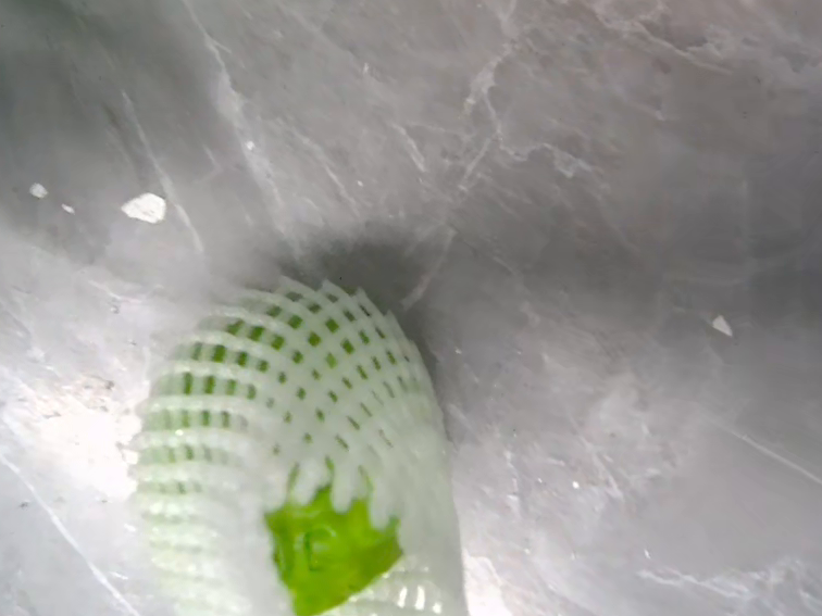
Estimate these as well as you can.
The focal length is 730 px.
**Question:** What's the camera depth reading for the green fruit?
**Answer:** That's 0.164 meters.

**Question:** I'm about to grab the green fruit. How wide is it?
**Answer:** The green fruit: about 0.030 meters.

